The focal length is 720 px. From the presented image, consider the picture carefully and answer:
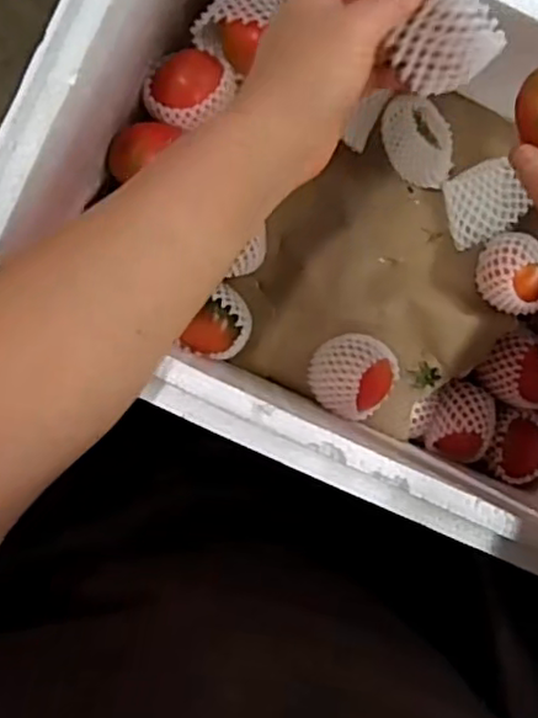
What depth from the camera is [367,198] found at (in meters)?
0.518

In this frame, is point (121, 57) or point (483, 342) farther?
point (483, 342)

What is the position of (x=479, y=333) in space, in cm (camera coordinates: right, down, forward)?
(15.6, -2.0, 51.7)

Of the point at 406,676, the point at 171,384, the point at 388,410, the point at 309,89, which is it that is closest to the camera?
the point at 406,676

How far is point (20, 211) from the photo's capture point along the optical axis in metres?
0.375

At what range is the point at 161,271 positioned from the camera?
0.331 m

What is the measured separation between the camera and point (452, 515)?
388mm

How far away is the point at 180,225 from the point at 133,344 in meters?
0.058

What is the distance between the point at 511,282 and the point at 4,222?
12.85 inches

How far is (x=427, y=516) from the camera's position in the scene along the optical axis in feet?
1.279

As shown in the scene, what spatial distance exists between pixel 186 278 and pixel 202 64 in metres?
0.213

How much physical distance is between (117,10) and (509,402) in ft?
1.258

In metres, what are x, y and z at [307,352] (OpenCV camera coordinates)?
(0.029, -0.006, 0.524)

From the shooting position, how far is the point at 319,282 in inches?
20.37

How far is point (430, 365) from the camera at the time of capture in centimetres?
52.7

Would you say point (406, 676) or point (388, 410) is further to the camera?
point (388, 410)

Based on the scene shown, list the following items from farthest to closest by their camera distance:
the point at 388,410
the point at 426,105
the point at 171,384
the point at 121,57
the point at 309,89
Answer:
the point at 388,410 > the point at 426,105 > the point at 121,57 > the point at 171,384 > the point at 309,89

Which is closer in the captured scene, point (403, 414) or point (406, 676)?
point (406, 676)

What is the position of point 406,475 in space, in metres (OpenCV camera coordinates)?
(0.074, 0.062, 0.385)

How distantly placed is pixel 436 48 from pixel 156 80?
20.6cm

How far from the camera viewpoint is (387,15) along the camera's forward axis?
12.93 inches

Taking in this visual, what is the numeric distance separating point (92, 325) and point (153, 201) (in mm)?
61

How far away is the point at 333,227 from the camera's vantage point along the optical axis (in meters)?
0.514
